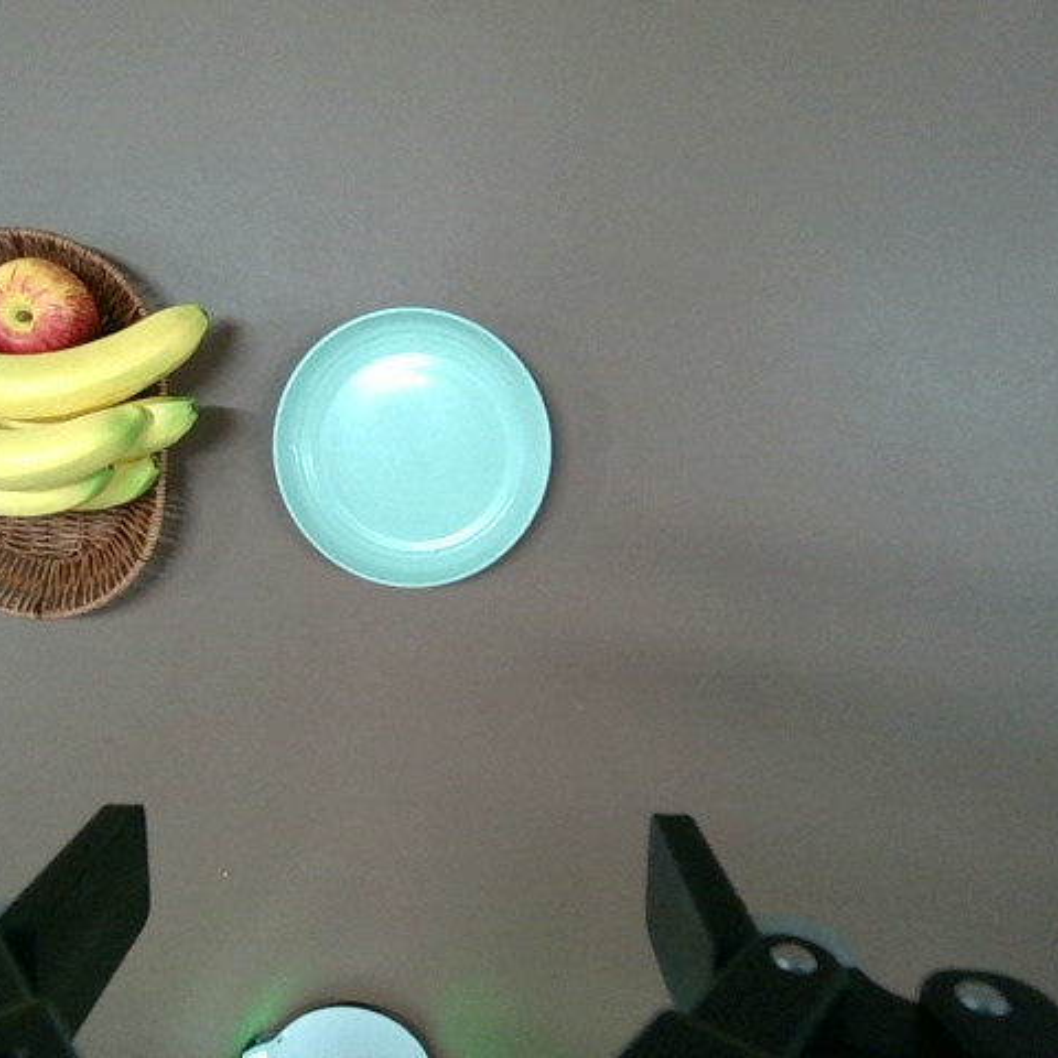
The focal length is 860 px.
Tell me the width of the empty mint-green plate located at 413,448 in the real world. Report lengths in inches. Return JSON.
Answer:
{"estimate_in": 7.9}
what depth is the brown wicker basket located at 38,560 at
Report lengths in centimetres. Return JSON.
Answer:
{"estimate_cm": 65.6}
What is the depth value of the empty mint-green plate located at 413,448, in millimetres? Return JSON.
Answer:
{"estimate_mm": 629}
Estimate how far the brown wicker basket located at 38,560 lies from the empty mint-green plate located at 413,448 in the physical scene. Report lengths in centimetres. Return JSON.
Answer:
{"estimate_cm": 30.4}
